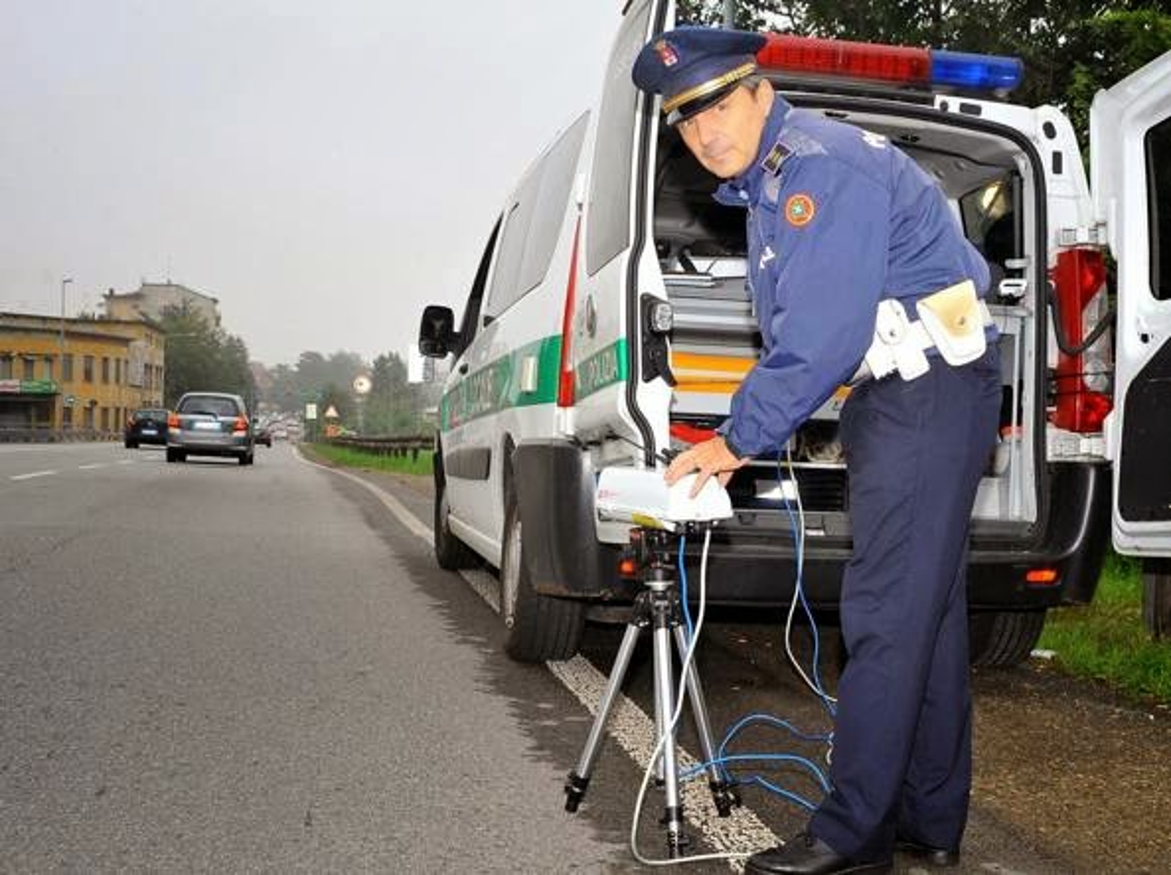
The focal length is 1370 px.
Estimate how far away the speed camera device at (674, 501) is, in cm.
293.4
